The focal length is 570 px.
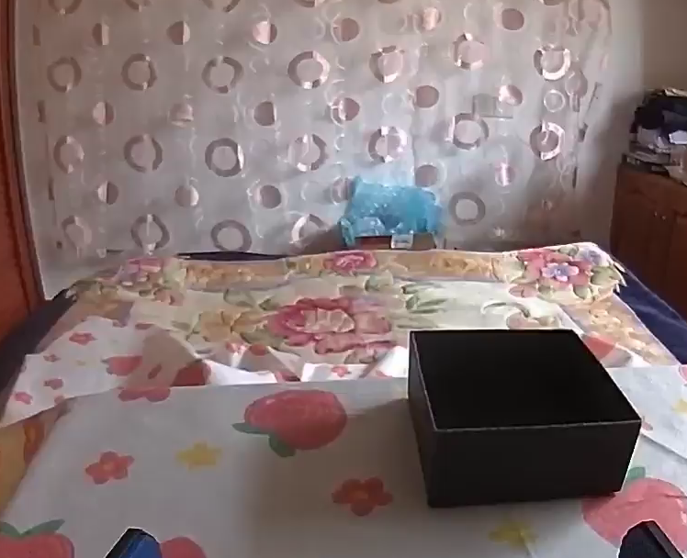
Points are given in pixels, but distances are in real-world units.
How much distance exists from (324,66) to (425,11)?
0.44 m

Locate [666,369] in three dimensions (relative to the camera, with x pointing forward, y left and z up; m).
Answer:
(0.459, -0.299, -0.075)

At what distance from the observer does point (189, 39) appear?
1.96m

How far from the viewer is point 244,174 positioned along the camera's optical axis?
85.00 inches

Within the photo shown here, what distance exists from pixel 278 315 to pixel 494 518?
1010 mm

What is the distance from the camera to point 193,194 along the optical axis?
7.099 feet

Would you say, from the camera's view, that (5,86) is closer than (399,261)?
Yes

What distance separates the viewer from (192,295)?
53.60 inches

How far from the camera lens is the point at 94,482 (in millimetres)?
338

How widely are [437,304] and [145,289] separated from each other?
28.13 inches

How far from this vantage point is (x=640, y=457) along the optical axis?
0.34m

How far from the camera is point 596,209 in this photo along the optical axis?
2.28m

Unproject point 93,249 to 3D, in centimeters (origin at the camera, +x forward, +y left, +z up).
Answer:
(219.5, 103.8, 15.3)

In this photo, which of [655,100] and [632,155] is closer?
[655,100]

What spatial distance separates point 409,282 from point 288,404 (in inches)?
40.02

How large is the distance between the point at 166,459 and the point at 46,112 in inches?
83.17

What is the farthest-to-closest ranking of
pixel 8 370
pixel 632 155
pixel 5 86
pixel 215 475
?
pixel 632 155 > pixel 5 86 > pixel 8 370 > pixel 215 475

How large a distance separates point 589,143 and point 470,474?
87.46 inches

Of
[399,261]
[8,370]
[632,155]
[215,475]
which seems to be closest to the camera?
[215,475]

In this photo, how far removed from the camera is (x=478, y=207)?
2.25 m

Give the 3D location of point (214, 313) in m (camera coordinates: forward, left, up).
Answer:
(1.290, 0.299, -0.074)

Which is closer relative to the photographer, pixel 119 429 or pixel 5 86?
pixel 119 429

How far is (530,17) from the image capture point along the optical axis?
2000 millimetres
